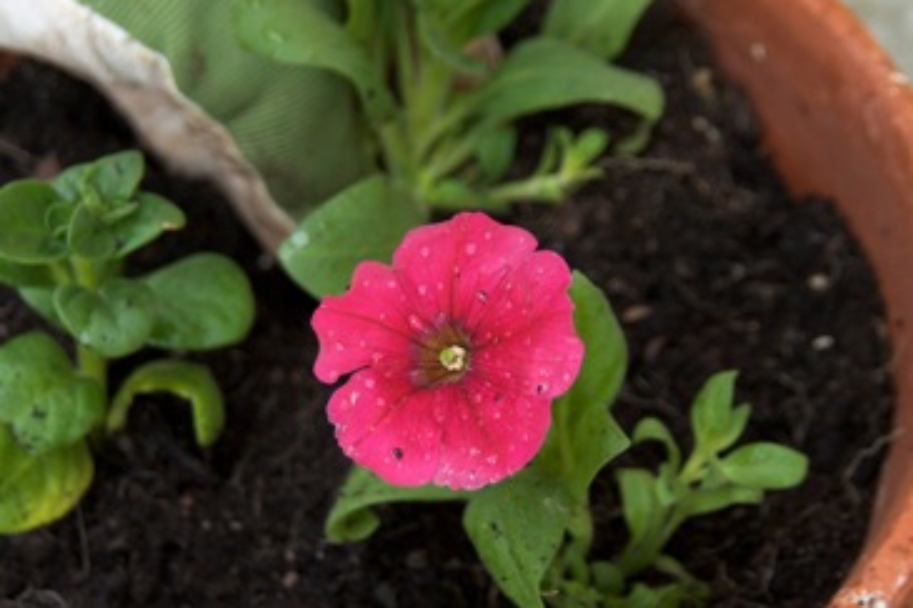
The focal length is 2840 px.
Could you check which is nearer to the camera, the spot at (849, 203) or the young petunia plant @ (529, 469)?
The young petunia plant @ (529, 469).
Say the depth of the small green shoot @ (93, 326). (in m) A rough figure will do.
Roughly 0.63 meters.
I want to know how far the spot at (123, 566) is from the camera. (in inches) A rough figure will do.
Roughly 26 inches.
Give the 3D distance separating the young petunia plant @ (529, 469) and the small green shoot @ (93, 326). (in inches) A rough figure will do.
Roughly 4 inches.
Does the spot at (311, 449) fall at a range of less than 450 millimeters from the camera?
Nope.
